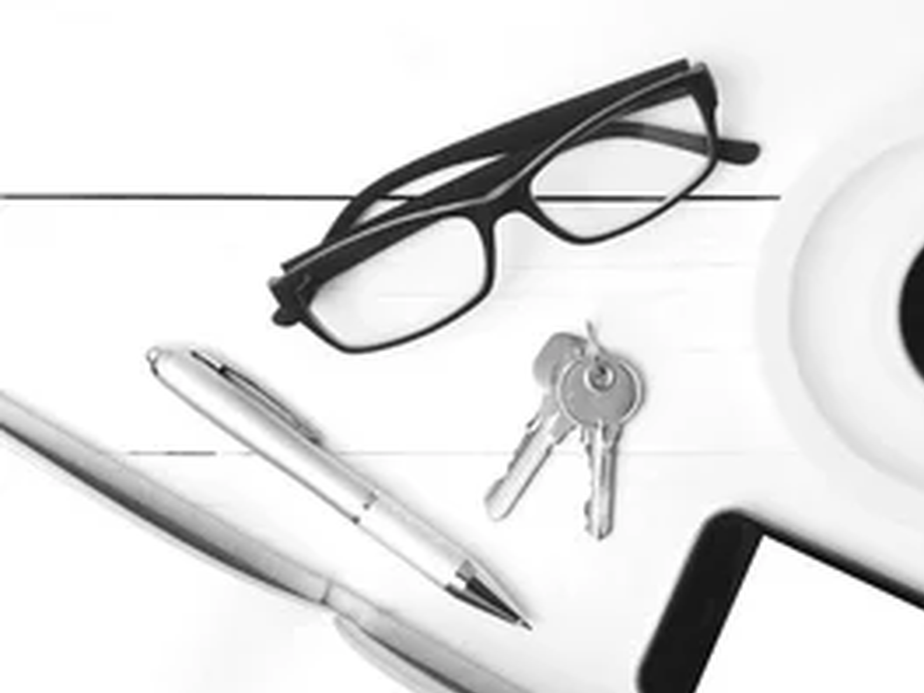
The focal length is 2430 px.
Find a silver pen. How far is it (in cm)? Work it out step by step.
Location: (327, 474)
Endpoints: (148, 351), (526, 624)
Apparent size = √((526 - 148)² + (624 - 351)²) = 466 px
True size ≈ 14.0 cm
Distance from the camera = focal length × true size / apparent size = 2430 × 14.0 / 466 = 73.0 cm
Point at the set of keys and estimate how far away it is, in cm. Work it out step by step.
Location: (575, 411)
Endpoints: (505, 516), (593, 330)
Apparent size = √((593 - 505)² + (516 - 330)²) = 206 px
True size ≈ 6.2 cm
Distance from the camera = focal length × true size / apparent size = 2430 × 6.2 / 206 = 73.1 cm
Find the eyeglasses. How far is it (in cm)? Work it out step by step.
Location: (495, 183)
Endpoints: (274, 316), (715, 103)
Apparent size = √((715 - 274)² + (316 - 103)²) = 490 px
True size ≈ 14.8 cm
Distance from the camera = focal length × true size / apparent size = 2430 × 14.8 / 490 = 73.4 cm
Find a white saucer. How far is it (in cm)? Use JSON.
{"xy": [862, 299], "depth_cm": 70.6}
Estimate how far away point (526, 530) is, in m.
0.740
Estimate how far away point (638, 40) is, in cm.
74.1
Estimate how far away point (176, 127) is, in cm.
74.3
